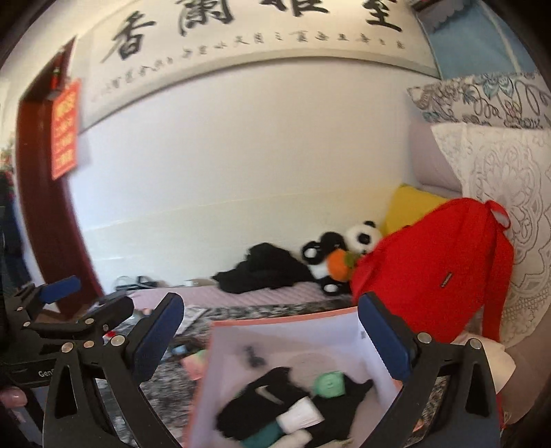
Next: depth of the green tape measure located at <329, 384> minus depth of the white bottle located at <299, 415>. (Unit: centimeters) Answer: about 7.6 cm
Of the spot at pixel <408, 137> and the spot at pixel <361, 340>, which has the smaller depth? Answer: the spot at pixel <361, 340>
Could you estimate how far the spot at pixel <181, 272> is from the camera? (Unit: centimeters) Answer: about 89.9 cm
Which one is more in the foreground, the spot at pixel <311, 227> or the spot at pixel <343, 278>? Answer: the spot at pixel <343, 278>
